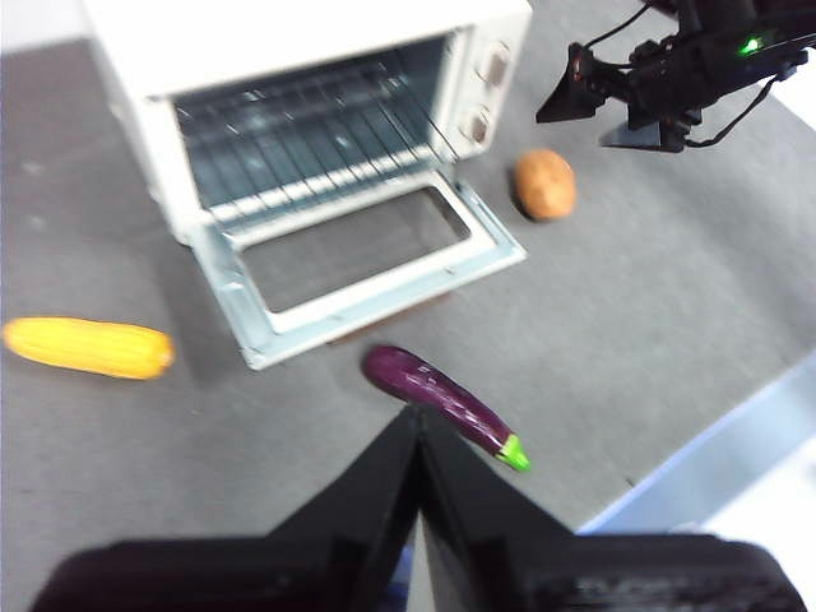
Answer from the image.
- the yellow-orange ribbed vegetable along-axis offset from fingertips (centimeters): 33
- distance from fingertips to the purple eggplant (centimeters): 38
- the yellow-orange ribbed vegetable L/R of the gripper: left
